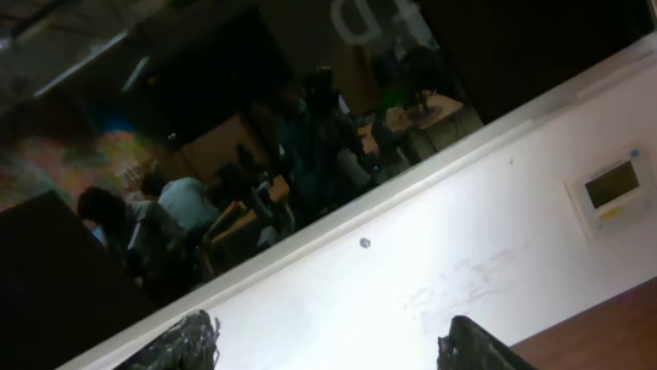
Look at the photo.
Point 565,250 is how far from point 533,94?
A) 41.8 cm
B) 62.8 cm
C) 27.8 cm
C
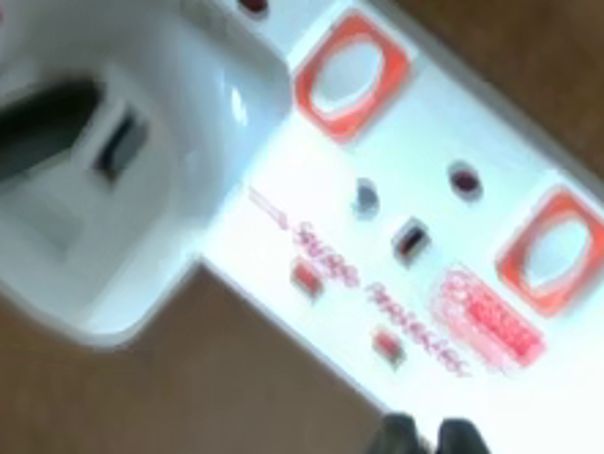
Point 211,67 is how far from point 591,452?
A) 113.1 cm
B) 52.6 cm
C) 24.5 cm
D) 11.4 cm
D
